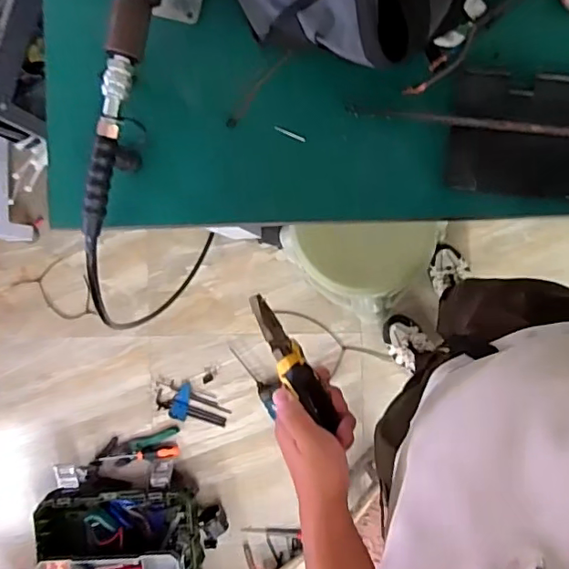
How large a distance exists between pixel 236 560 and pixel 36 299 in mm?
939

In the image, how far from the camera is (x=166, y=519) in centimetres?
154.0

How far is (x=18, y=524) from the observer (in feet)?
5.54

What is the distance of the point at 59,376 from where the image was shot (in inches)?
66.50

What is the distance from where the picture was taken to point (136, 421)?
5.201 feet

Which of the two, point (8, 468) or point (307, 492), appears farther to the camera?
point (8, 468)

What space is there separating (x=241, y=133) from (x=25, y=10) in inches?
18.73

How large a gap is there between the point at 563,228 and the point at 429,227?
60.1 cm

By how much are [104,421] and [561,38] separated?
4.850 ft

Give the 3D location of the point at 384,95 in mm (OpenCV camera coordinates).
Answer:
(126, -232, 658)

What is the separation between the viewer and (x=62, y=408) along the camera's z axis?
5.359 feet

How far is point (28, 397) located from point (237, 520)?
2.354ft

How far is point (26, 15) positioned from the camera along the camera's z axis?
2.988 ft

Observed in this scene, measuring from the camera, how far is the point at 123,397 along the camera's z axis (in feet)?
5.26

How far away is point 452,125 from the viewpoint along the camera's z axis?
2.098 ft

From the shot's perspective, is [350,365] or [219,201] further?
[350,365]

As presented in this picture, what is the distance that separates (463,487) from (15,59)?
932mm

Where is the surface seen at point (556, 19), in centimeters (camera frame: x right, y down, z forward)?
(33.5, -32.4, 63.5)

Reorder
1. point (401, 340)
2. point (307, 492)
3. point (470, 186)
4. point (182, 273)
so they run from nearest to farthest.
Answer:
point (307, 492)
point (470, 186)
point (401, 340)
point (182, 273)

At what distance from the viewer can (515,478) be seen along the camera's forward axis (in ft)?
1.00

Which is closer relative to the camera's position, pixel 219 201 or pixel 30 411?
pixel 219 201

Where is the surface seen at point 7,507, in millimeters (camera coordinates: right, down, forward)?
(-811, 664, 1689)

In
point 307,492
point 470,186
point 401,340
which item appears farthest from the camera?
point 401,340
